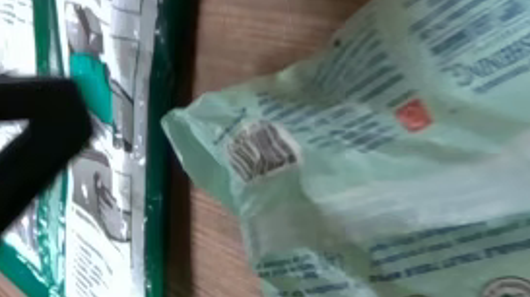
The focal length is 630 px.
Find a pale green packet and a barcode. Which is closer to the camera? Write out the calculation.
Pale green packet: pixel (430, 165), depth ≈ 11.5 cm
Barcode: pixel (263, 152), depth ≈ 14.8 cm
Comparison: 11.5 < 14.8
Closer to the camera: pale green packet
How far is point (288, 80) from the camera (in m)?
0.140
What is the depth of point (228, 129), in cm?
15.7
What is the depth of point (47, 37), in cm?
23.9
